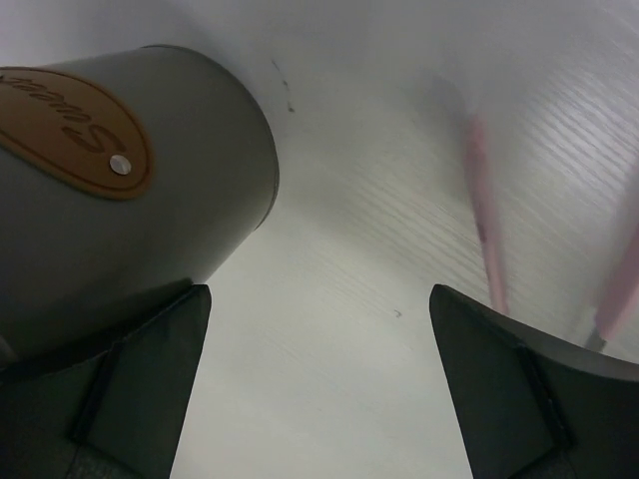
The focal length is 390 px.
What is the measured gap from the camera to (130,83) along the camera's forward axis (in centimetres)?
12.9

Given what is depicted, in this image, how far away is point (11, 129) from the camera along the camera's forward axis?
90 millimetres

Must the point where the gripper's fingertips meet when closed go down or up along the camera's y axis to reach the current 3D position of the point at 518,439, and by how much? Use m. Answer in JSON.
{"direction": "down", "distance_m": 0.024}

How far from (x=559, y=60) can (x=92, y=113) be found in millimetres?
151

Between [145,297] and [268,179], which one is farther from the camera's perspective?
[268,179]

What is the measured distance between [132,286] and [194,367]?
42mm

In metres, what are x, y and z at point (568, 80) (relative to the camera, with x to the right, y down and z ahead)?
(0.086, -0.057, 0.135)

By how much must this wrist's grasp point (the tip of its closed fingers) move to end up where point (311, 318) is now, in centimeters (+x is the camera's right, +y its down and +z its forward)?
(-0.6, 2.6, 8.8)

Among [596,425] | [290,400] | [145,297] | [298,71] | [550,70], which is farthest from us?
[290,400]

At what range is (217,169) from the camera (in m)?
0.141

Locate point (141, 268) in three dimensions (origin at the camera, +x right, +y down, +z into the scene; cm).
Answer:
(-5.1, 0.7, 10.8)

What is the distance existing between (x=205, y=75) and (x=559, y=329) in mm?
199

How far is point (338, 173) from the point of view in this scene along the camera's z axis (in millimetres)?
182

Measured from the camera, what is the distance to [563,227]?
0.531ft

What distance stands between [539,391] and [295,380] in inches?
8.59

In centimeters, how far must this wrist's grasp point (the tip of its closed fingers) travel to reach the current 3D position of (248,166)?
6.0

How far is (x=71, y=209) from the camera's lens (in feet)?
0.303

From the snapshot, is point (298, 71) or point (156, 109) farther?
point (298, 71)

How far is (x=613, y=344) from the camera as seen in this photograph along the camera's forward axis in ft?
0.598

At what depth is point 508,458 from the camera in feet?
0.295

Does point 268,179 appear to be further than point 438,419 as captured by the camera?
No

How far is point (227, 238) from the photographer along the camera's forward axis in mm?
153

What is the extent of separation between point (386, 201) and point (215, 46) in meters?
0.102

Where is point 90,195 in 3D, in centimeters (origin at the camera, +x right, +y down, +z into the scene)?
(-5.8, -1.2, 9.7)

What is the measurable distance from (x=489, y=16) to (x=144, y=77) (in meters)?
0.122

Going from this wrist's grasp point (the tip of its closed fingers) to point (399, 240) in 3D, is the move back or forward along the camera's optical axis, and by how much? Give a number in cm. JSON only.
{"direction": "forward", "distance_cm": 4.1}

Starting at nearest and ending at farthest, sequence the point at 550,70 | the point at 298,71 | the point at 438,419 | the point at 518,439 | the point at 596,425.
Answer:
the point at 596,425
the point at 518,439
the point at 550,70
the point at 298,71
the point at 438,419
